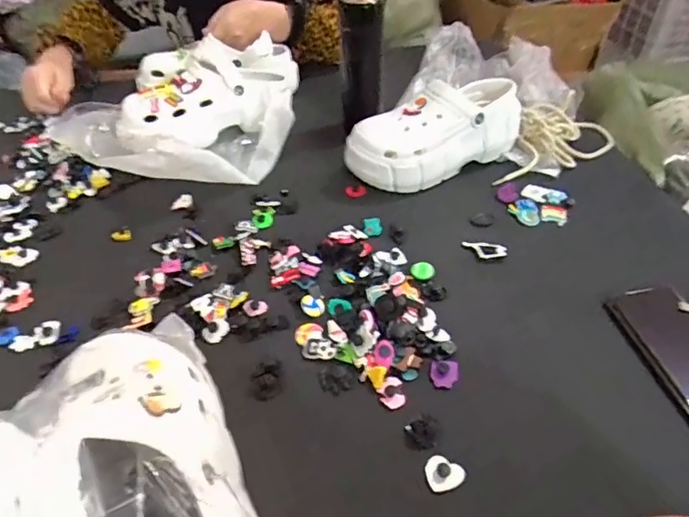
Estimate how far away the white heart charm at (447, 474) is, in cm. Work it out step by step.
Opposite edges: (424, 474), (466, 474)
Real span ~ 3.3 cm
Apparent span = 466 - 424 = 42 px
Focal length ~ 500 px
Depth = focal length * real span / apparent span = 500 * 3.3 / 42 = 39.3 cm
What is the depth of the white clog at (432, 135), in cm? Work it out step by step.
Opposite edges: (344, 163), (517, 89)
Real span ~ 25.7 cm
Apparent span = sqrt((517 - 344)**2 + (163 - 89)**2) = 188 px
Depth = focal length * real span / apparent span = 500 * 25.7 / 188 = 68.4 cm
